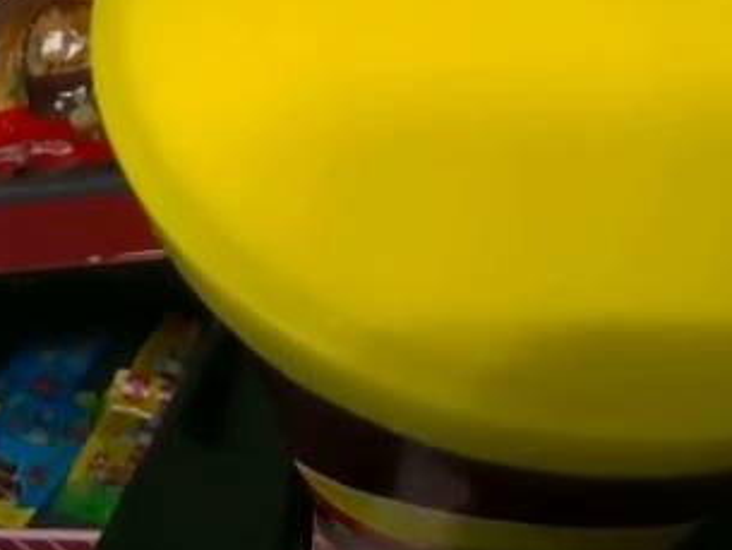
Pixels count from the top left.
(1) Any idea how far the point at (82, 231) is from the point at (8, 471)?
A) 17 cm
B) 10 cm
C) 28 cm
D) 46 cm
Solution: D
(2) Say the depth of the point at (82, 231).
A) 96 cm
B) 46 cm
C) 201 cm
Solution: B
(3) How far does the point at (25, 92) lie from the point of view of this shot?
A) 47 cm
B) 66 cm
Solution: A
